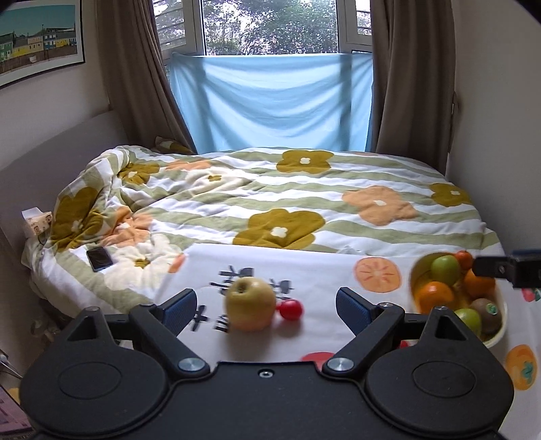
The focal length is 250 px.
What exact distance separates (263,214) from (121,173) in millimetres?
774

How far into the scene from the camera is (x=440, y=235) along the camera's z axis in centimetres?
71.9

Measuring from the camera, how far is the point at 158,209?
0.984m

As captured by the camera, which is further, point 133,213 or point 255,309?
point 133,213

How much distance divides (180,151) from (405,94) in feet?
4.842

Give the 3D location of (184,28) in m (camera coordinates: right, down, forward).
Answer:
(-0.535, -1.350, 1.178)

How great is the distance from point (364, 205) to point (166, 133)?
142.3 cm

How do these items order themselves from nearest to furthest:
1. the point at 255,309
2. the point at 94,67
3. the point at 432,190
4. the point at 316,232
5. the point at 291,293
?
the point at 255,309 → the point at 291,293 → the point at 316,232 → the point at 432,190 → the point at 94,67

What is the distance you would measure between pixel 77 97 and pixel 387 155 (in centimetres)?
190.2

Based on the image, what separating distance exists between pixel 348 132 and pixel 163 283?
1521mm

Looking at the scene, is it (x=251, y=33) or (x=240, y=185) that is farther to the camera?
(x=251, y=33)

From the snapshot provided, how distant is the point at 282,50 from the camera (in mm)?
1257

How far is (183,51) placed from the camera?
128.1cm

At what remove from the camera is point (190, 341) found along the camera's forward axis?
0.316 m

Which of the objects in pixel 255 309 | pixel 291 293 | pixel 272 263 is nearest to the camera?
pixel 255 309

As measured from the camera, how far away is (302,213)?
862 mm

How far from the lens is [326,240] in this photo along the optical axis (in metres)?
0.732

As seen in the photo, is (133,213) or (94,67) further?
(94,67)

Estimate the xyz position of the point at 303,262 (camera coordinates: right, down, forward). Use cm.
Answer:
(6.3, 4.7, 43.1)

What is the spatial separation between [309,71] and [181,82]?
84.6cm

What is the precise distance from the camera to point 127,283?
0.645m

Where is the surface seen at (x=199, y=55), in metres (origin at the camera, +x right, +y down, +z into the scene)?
(-0.438, -1.171, 1.301)

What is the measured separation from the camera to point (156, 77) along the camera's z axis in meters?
1.275
